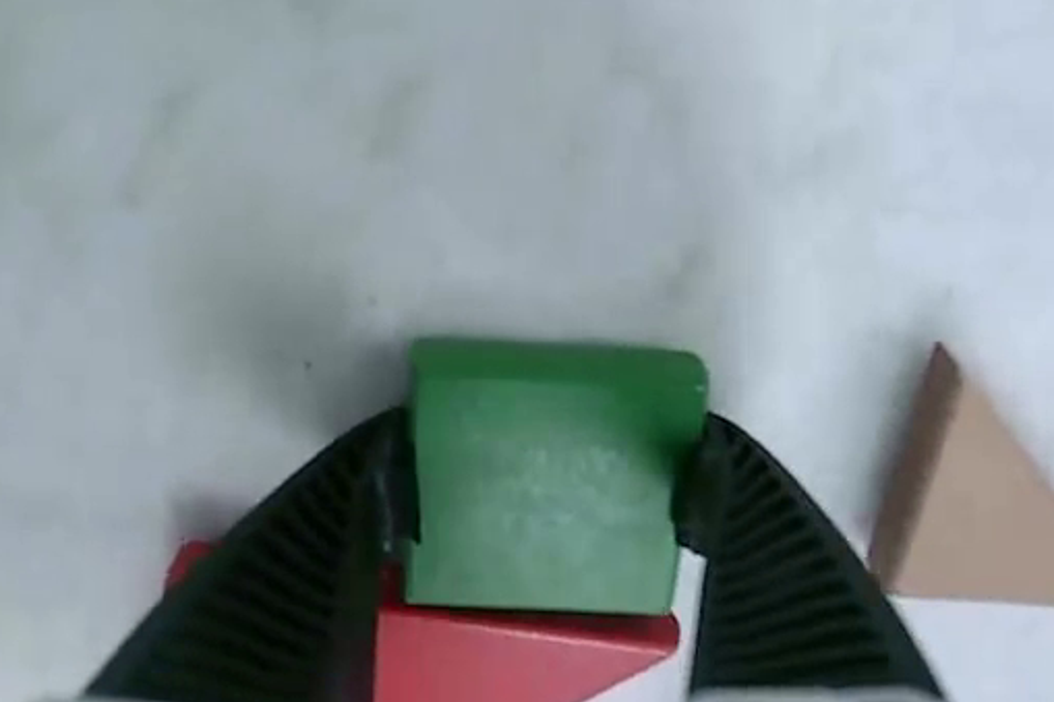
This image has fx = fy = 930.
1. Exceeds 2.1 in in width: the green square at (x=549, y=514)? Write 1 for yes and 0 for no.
0
